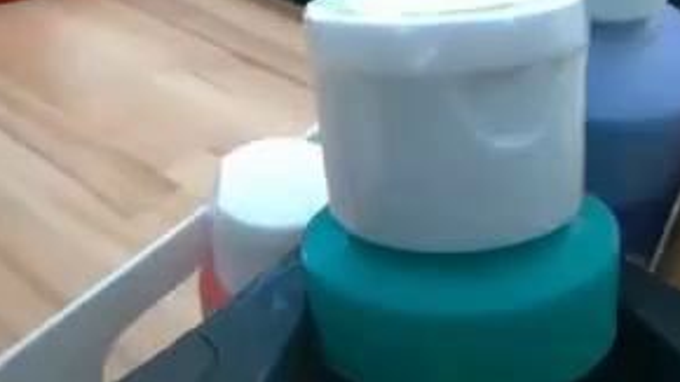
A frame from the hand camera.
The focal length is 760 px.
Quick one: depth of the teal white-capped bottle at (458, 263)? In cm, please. The depth is 7.4 centimetres.
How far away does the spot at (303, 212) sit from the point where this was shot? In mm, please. Around 132 millimetres.
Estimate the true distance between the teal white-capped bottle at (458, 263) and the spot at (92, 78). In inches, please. My estimate is 12.6 inches.
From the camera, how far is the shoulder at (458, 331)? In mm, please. 70 millimetres or so.
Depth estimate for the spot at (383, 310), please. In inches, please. 2.8 inches, roughly.
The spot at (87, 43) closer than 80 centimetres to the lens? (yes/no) yes
